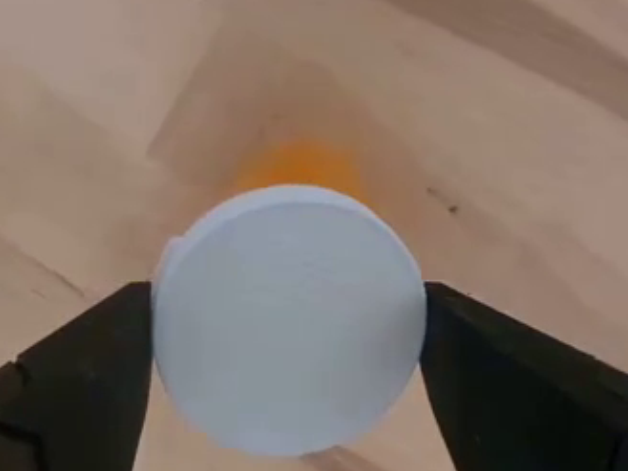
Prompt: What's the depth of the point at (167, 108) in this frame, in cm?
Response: 17.5 cm.

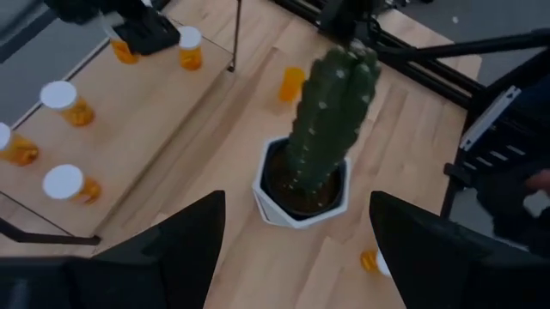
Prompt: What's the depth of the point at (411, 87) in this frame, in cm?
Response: 65.9 cm.

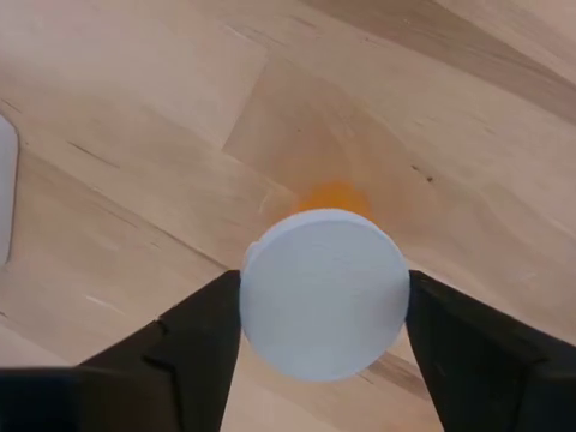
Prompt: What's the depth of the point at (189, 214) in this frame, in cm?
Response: 17.8 cm.

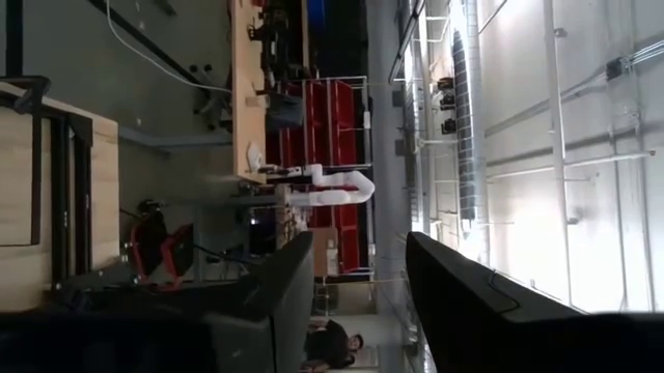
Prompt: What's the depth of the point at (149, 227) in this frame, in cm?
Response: 210.5 cm.

